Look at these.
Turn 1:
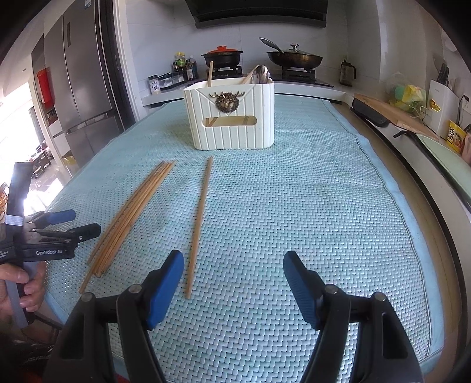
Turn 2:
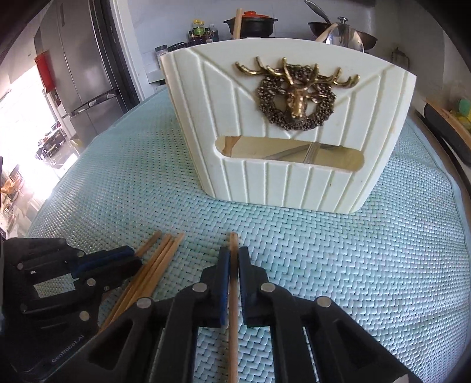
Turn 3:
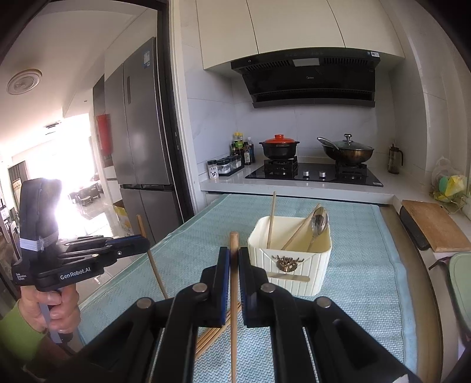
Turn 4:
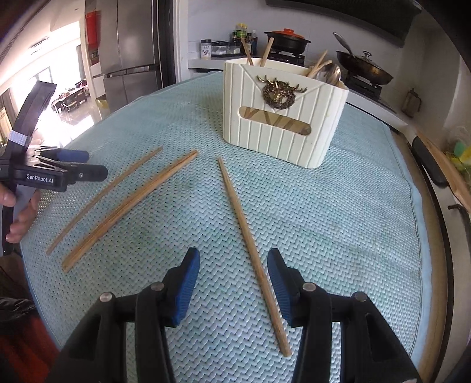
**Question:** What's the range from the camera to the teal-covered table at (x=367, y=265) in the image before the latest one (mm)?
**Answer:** 352 mm

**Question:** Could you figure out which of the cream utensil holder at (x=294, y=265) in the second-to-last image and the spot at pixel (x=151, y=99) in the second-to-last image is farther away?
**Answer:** the spot at pixel (x=151, y=99) in the second-to-last image

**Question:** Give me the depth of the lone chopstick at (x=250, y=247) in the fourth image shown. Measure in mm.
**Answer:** 162 mm

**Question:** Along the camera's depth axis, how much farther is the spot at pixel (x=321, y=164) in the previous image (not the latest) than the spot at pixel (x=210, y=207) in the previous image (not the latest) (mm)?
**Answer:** 313 mm

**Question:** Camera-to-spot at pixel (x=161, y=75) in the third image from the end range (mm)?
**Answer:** 572 mm

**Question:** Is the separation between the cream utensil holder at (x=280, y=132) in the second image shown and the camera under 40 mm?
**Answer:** no

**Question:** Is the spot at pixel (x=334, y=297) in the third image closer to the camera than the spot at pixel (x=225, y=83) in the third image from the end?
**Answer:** no

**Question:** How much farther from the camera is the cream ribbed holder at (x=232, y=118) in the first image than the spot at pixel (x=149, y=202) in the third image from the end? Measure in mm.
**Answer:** 116 mm

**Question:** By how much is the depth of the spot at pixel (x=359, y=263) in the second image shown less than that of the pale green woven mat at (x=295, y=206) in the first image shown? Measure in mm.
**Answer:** 114 mm

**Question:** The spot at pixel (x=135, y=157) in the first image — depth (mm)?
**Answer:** 369 mm

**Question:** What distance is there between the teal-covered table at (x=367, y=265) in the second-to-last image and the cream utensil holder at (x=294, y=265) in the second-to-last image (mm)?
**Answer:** 248 mm

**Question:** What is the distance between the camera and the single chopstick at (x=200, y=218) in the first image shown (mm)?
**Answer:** 218 mm

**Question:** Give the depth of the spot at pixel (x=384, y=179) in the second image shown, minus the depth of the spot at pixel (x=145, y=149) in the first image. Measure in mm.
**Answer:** -241 mm

